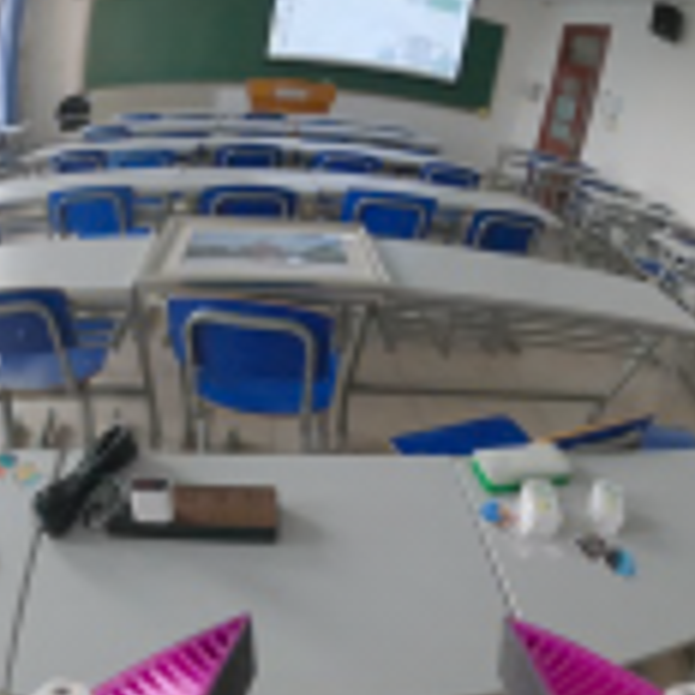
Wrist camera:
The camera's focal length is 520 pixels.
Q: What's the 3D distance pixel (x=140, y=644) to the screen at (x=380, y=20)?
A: As the crow flies, pixel (x=140, y=644) to the screen at (x=380, y=20) is 23.7 feet.
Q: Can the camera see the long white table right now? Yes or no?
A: Yes
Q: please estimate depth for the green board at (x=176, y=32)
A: From where the picture was taken, the green board at (x=176, y=32) is about 18.3 feet away.
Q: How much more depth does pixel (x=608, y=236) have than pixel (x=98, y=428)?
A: The difference in camera distance, pixel (x=608, y=236) minus pixel (x=98, y=428), is 9.0 feet.
